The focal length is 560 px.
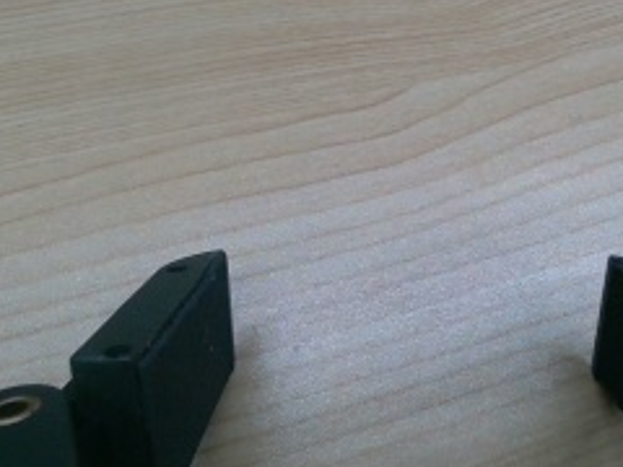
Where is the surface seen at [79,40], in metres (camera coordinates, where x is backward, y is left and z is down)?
(-0.158, 0.061, -0.051)

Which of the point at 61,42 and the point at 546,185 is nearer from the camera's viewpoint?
the point at 546,185

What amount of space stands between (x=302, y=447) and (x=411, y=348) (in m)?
0.03

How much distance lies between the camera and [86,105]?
145 mm

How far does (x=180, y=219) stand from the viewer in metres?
0.13

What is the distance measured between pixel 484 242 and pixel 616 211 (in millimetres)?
32

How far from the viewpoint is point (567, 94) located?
13.8cm

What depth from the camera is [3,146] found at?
13.9 cm

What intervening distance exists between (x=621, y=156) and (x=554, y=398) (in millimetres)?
62

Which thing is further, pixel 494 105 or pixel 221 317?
pixel 494 105

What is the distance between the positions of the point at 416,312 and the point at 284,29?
8.8 cm

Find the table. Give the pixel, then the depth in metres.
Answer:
(356, 92), 0.142 metres

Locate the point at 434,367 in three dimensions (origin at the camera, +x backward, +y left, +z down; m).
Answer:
(-0.105, -0.024, 0.026)

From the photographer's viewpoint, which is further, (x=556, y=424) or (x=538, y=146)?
(x=538, y=146)

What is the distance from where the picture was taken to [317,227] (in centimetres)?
12.2

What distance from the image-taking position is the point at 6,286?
12.0 centimetres

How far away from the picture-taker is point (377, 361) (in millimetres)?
106

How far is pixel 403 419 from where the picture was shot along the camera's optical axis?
0.10 m
